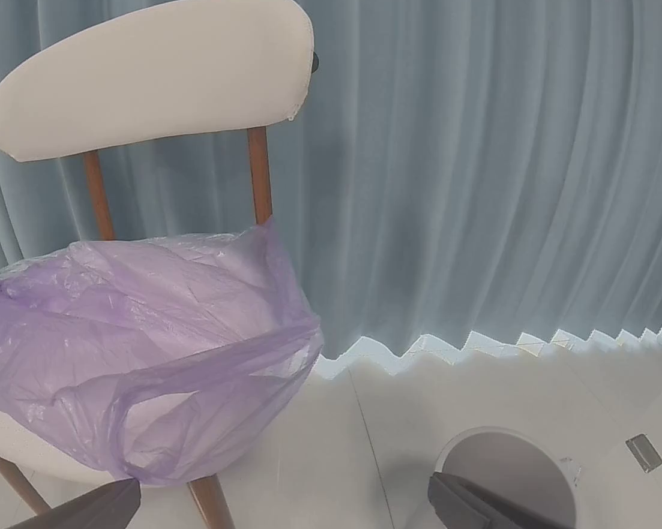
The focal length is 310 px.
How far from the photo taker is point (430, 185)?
0.660 meters

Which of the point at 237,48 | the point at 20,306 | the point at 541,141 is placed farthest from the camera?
the point at 541,141

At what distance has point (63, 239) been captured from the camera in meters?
0.546

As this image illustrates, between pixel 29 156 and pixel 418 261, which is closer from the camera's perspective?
pixel 29 156

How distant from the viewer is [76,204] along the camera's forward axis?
497mm

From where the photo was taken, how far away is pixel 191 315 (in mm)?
242

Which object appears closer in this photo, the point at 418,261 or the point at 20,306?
the point at 20,306

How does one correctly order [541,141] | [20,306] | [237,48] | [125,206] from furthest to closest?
[541,141] > [125,206] > [237,48] > [20,306]

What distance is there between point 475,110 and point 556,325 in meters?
0.735

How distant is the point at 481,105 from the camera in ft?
2.086

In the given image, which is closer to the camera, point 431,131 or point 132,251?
point 132,251

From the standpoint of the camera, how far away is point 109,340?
209 millimetres

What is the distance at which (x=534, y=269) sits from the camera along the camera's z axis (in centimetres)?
82.7

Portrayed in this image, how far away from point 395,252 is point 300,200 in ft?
0.840

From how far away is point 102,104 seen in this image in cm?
34.3

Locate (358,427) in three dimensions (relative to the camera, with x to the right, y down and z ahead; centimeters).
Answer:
(7.4, 37.3, 66.1)

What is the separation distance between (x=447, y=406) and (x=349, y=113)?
2.322ft

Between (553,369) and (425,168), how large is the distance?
77.5cm

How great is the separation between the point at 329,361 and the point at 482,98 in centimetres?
75.7

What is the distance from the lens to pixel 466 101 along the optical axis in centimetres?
59.6

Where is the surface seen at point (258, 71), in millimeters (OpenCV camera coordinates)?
(-75, -227, 333)

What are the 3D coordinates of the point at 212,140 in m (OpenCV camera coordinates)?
(-0.226, -0.254, 0.583)

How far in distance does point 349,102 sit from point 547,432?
0.892 m
